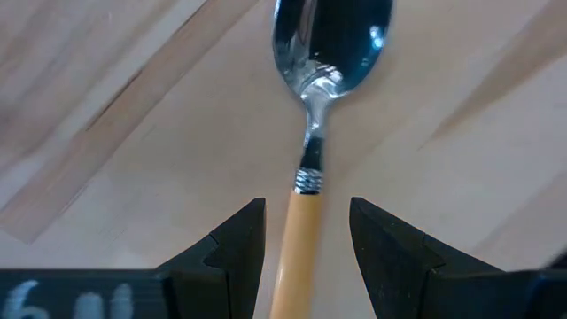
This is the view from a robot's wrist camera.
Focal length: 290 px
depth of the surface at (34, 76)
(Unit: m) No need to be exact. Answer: 0.10 meters
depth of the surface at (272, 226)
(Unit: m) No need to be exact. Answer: 0.14 meters
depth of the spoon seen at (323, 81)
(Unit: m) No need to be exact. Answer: 0.12 meters
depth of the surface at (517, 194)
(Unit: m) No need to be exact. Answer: 0.16 meters
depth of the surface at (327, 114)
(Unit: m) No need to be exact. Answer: 0.12 meters
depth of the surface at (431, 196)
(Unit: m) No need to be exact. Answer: 0.15 meters
